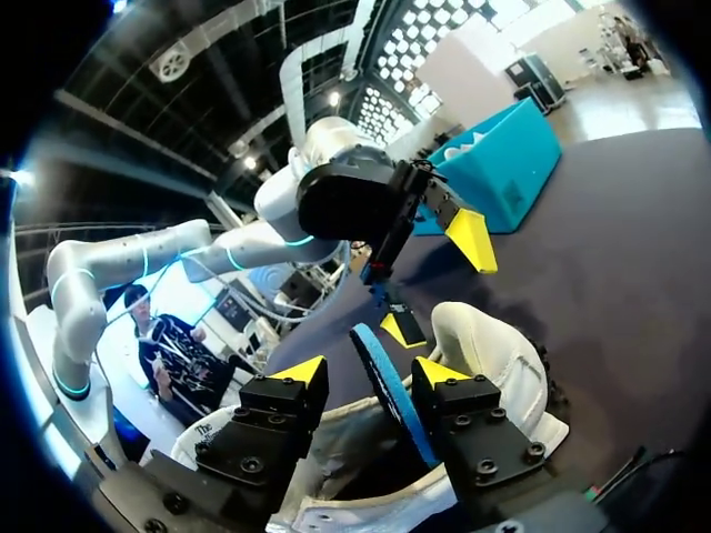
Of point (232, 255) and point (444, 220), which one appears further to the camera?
point (232, 255)

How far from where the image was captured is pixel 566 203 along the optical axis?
0.799ft

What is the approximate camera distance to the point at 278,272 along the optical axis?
2.964m

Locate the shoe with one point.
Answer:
[489, 355]

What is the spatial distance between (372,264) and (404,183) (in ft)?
0.295

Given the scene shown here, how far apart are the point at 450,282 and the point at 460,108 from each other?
244.03 inches

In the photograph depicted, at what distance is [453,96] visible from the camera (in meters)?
4.288

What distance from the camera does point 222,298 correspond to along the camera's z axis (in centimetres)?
409.2

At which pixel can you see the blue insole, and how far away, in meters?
[394,389], 0.093 meters

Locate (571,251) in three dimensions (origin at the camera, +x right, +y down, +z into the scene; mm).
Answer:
(227, -25, 192)

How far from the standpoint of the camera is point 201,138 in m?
3.484

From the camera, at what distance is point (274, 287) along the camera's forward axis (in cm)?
295.9

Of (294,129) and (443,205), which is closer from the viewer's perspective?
(443,205)

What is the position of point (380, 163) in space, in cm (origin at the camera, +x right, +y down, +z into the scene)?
(1.1, -12.6, 24.8)

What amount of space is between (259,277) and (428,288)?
10.049 feet

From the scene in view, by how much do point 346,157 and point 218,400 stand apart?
1515 millimetres

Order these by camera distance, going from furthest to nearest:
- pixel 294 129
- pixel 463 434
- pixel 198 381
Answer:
pixel 294 129 > pixel 198 381 > pixel 463 434

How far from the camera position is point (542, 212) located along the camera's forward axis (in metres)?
0.278

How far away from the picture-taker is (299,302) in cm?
259.5
